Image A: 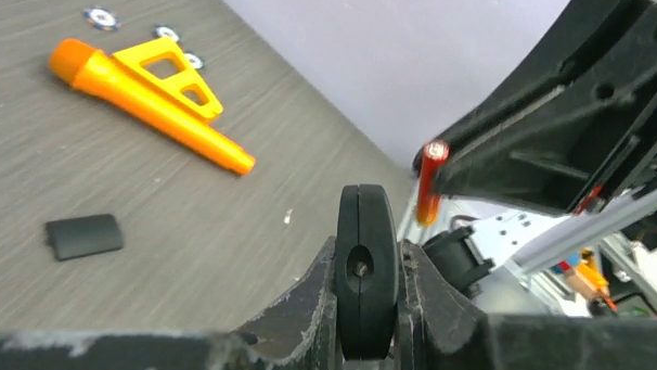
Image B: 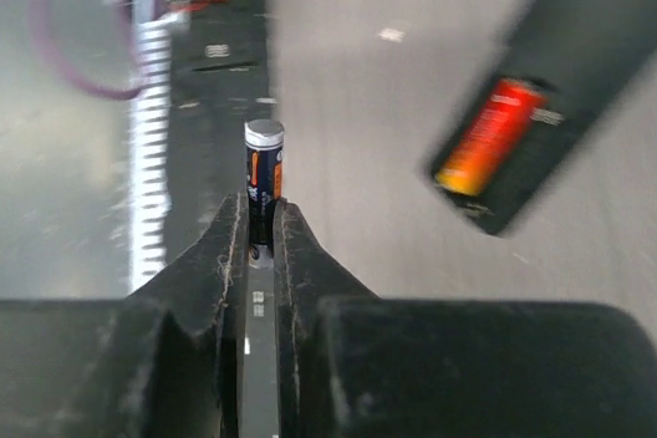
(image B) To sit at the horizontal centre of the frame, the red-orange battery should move left.
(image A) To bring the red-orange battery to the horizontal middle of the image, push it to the left.
